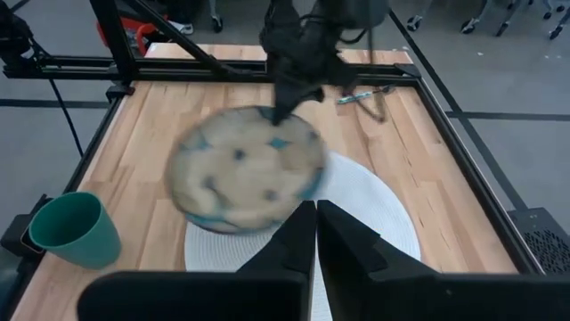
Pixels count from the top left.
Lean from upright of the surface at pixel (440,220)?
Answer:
90°
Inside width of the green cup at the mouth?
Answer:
71 mm
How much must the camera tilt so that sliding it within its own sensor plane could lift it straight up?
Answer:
49°
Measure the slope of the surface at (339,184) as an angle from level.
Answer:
1°
